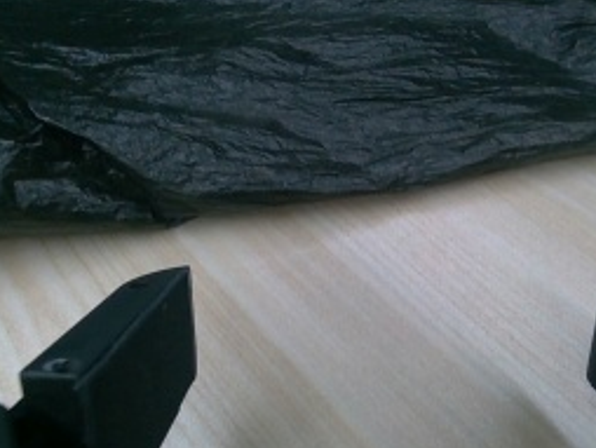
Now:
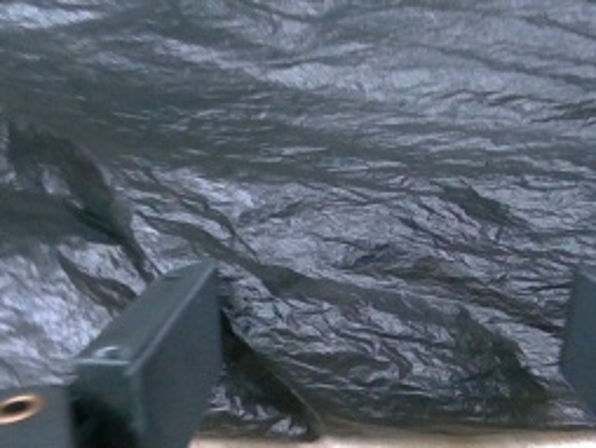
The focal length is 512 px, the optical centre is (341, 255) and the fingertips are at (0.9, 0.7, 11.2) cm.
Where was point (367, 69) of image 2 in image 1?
out of view
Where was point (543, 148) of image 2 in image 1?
[354, 21]
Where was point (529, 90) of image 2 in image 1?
out of view
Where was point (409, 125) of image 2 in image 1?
[247, 18]
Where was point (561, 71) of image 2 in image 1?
out of view
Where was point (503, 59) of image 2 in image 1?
out of view
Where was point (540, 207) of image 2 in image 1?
[343, 53]
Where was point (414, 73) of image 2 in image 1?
out of view
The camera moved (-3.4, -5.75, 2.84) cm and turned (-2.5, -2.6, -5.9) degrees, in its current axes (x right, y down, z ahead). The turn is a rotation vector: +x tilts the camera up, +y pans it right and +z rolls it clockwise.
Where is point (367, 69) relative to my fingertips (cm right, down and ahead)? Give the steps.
In image 1: out of view, so can't triangulate
Depth ≈ 17.3 cm
Right of the camera = (x - centre x) * depth / focal length = (367 - 341) * 17.3 / 512 = 0.9 cm
Down from the camera = (y - centre y) * depth / focal length = (69 - 255) * 17.3 / 512 = -6.3 cm
From the fingertips = (right, down, depth) - fingertips = (0.9, -6.3, 17.3) - (0.9, 0.7, 11.2) = (0.0, -7.0, 6.1) cm
If I closed now, would that point be between the fingertips? no
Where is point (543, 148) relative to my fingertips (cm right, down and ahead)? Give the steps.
In image 1: (354, 21)
Lens distortion: small
Without the rotation = (354, 21) rotated by (2.5, 2.6, 5.9) degrees = (404, -3)
Shift in y = -3 - 148 = -151 px
Pixels from centre = -3 - 255 = -258 px
Depth = (focal length * move down - pixels from centre * move ahead) / shift = (512 * (-5.75) - (-258) * 2.84) / (-151) = (-2944 - (-732.72)) / (-151) = -2211.28 / (-151) = 14.6 cm
Right of the camera = (x - centre x) * depth / focal length = (543 - 341) * 14.6 / 512 = 5.8 cm
Down from the camera = (y - centre y) * depth / focal length = (148 - 255) * 14.6 / 512 = -3.1 cm
From the fingertips = (right, down, depth) - fingertips = (5.8, -3.1, 14.6) - (0.9, 0.7, 11.2) = (4.9, -3.8, 3.4) cm
If I closed now, would that point be between the fingertips? no
